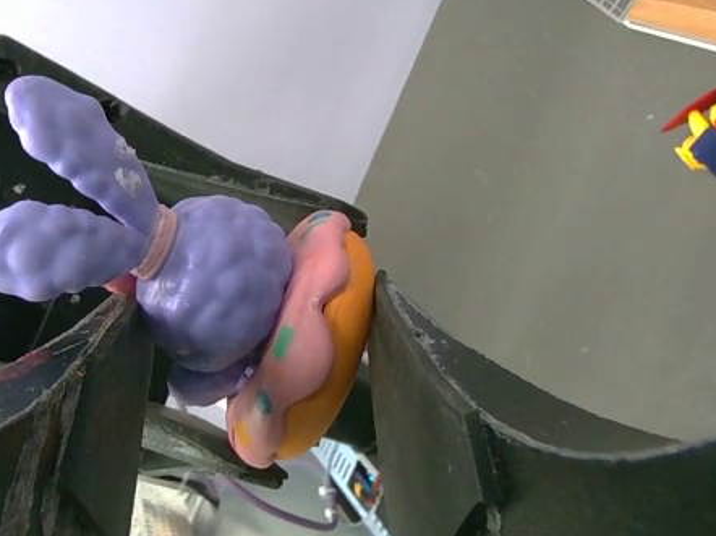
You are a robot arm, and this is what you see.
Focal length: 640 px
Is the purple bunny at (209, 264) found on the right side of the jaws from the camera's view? No.
